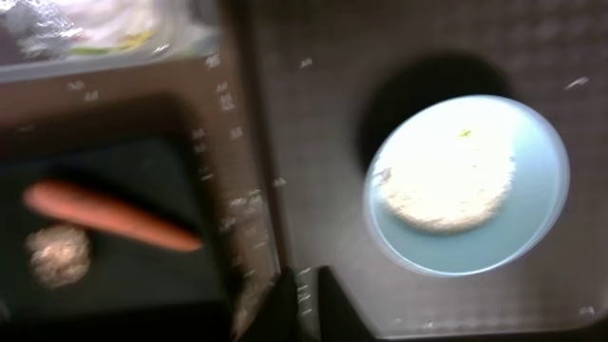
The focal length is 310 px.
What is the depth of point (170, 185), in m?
0.256
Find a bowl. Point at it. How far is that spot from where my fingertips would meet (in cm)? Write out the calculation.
Where the fingertips would meet: at (303, 280), depth ≈ 9.5 cm
Bowl: at (465, 253), depth ≈ 24.6 cm
Forward = object depth − fingertip depth = 24.6 − 9.5 = 15.1 cm
Right of the fingertips ≈ 12.9 cm
Down from the fingertips ≈ 3.2 cm
Straight-line distance = √(forward² + right² + down²) = √(15.1² + 12.9² + 3.2²) = 20.1 cm
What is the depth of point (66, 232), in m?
0.252
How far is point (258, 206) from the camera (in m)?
0.258
